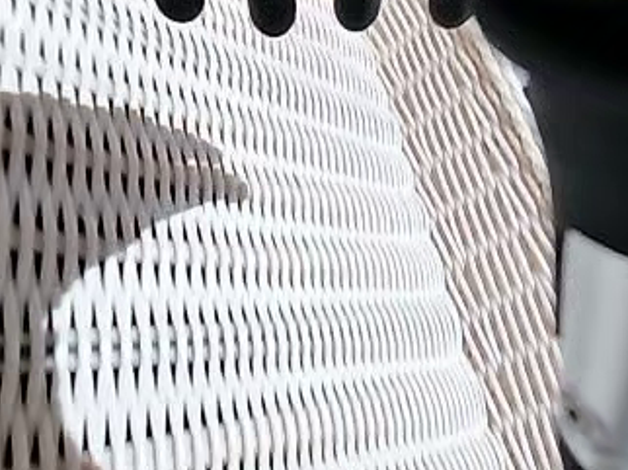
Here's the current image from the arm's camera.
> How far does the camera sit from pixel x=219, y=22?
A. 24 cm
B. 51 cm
A
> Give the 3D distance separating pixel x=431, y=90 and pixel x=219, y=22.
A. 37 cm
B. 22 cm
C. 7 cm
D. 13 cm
D
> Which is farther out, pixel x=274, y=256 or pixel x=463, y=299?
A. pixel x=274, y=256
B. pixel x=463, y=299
B
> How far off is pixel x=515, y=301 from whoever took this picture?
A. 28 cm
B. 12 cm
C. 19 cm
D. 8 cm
A
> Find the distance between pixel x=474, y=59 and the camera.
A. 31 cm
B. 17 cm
A
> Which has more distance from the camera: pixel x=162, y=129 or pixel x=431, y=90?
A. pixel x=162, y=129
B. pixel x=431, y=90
B
